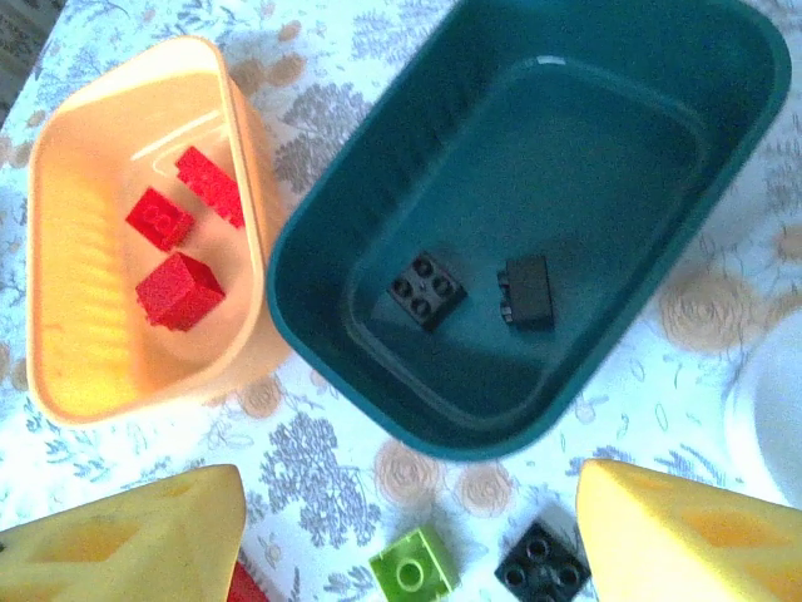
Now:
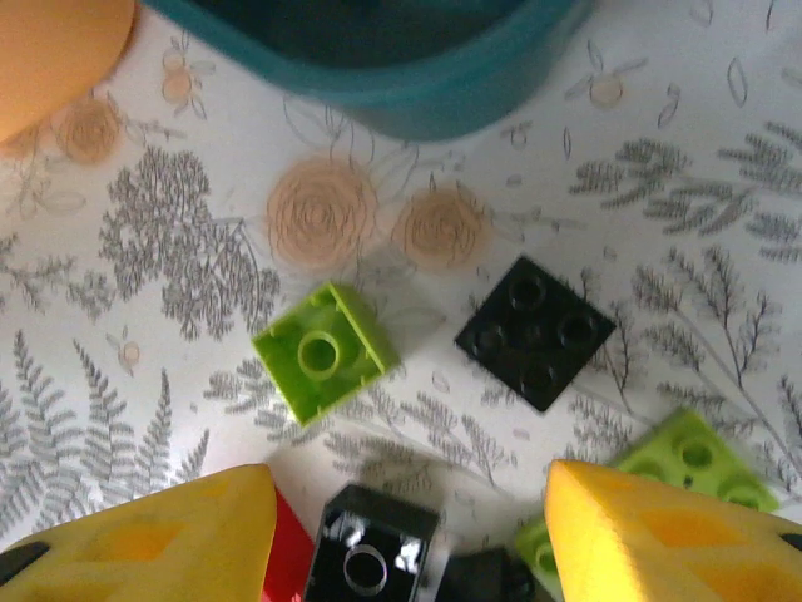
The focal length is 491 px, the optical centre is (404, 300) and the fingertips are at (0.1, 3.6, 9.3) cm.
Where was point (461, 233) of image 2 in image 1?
[498, 494]
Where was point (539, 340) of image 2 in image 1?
[545, 579]
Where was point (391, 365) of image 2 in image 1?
[455, 585]
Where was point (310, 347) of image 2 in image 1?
[404, 568]
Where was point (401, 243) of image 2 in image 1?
[460, 496]
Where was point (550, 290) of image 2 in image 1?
[551, 549]
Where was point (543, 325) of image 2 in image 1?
[547, 570]
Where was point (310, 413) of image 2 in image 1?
out of view
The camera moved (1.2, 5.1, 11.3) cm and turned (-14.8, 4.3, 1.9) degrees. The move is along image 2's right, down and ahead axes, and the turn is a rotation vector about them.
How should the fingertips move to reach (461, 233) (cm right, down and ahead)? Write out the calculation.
In image 1: (498, 494)
Lens distortion: small
With the camera's turn undone = (498, 494) rotated by (14.8, -4.3, -1.9) degrees = (459, 355)
Parallax in y = 355 - 233 = 122 px
Pixels from centre = 355 - 300 = 55 px
Depth = (focal length * move down - pixels from centre * move ahead) / parallax = (491 * 5.1 - 55 * 11.3) / 122 = (2504.1 - 621.5) / 122 = 1882.6 / 122 = 15.4 cm
Right of the camera = (x - centre x) * depth / focal length = (461 - 404) * 15.4 / 491 = 1.8 cm
Down from the camera = (y - centre y) * depth / focal length = (233 - 300) * 15.4 / 491 = -2.1 cm
Offset = (right, down, depth) - fingertips = (1.8, -2.1, 15.4) - (0.1, 3.6, 9.3) = (1.7, -5.7, 6.1) cm
Between the fingers? no
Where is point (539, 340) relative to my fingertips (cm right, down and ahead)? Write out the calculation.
In image 1: (545, 579)
Lens distortion: small
With the camera's turn undone = (545, 579) rotated by (14.8, -4.3, -1.9) degrees = (500, 423)
Parallax in y = 423 - 340 = 83 px
Pixels from centre = 423 - 300 = 123 px
Depth = (focal length * move down - pixels from centre * move ahead) / parallax = (491 * 5.1 - 123 * 11.3) / 83 = (2504.1 - 1389.9) / 83 = 1114.2 / 83 = 13.4 cm
Right of the camera = (x - centre x) * depth / focal length = (539 - 404) * 13.4 / 491 = 3.7 cm
Down from the camera = (y - centre y) * depth / focal length = (340 - 300) * 13.4 / 491 = 1.1 cm
Offset = (right, down, depth) - fingertips = (3.7, 1.1, 13.4) - (0.1, 3.6, 9.3) = (3.6, -2.5, 4.1) cm
Between the fingers? no
